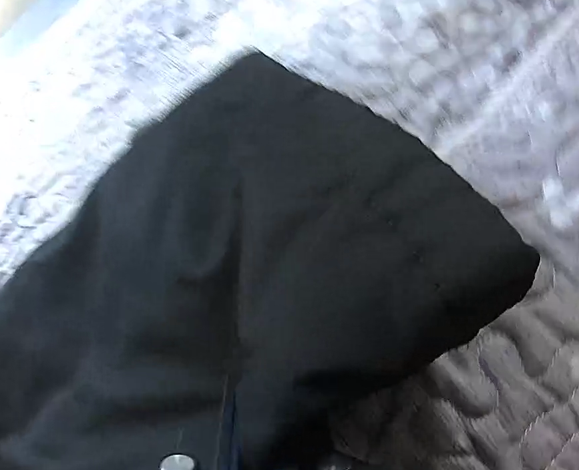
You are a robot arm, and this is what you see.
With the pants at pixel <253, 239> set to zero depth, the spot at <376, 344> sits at -3.9cm.
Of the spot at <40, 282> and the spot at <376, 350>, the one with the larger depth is the spot at <40, 282>.
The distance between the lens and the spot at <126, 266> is 16.7cm.
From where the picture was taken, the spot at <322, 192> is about 14.1cm away.
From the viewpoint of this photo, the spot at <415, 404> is 13.1cm away.
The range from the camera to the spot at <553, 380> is 11.7cm.
